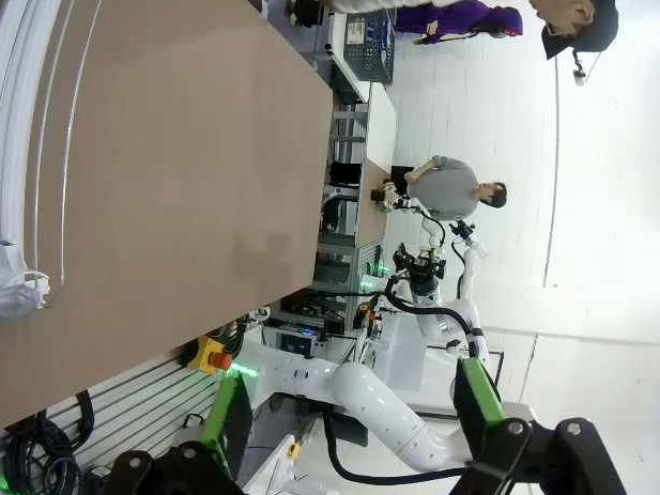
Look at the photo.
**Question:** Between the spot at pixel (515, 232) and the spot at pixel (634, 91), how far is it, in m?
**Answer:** Around 2.55 m

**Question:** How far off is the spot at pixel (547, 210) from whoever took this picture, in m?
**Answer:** Around 3.83 m

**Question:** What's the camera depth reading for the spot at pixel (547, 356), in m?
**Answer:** Around 3.76 m

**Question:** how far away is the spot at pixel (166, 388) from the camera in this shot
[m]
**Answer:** Around 0.74 m

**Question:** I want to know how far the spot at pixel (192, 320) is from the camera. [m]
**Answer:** Around 0.59 m

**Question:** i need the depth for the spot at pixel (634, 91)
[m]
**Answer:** Around 3.45 m

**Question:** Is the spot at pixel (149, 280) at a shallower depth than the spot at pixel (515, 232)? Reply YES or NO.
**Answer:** YES

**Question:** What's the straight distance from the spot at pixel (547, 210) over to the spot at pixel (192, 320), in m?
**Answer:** Around 4.21 m

